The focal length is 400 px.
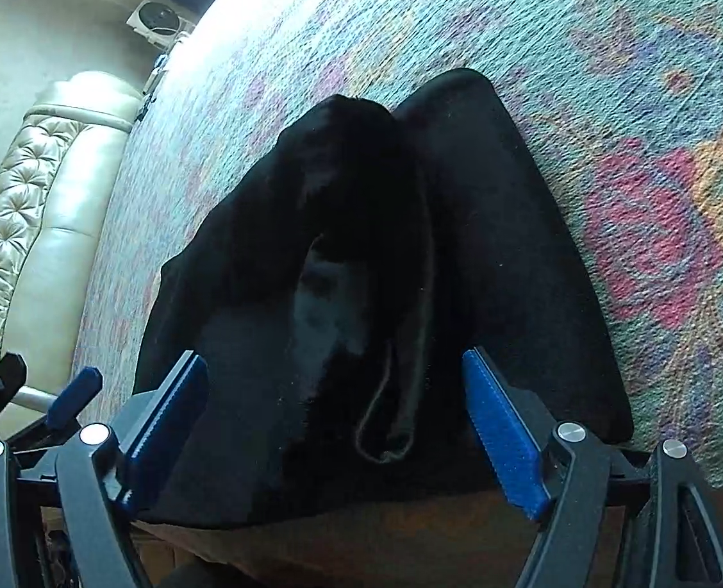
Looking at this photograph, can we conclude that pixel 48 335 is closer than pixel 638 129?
No

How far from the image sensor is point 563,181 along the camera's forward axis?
0.164m

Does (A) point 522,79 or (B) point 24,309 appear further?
(B) point 24,309

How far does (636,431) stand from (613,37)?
0.616ft

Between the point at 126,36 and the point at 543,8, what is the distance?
3069mm

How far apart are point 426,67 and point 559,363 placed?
22.2 cm

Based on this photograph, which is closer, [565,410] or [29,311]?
[565,410]

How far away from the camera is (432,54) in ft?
0.820

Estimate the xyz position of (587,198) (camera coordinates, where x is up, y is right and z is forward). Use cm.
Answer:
(3.9, 10.1, 15.3)

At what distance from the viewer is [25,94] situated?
4.625 ft

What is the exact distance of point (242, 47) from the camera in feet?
2.063

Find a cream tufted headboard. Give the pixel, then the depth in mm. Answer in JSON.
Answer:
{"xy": [33, 220], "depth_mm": 1149}

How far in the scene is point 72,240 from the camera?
1211mm

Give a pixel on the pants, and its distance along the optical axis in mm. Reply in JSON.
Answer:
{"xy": [495, 252], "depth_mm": 160}

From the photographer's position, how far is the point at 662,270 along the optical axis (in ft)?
0.404

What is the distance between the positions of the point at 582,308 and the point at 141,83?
2764mm

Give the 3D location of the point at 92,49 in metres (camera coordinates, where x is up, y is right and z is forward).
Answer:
(1.586, -1.787, 1.822)

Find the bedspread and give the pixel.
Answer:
(655,60)

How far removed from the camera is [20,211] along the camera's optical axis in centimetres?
112.8

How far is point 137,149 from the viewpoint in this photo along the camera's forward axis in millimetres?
1237
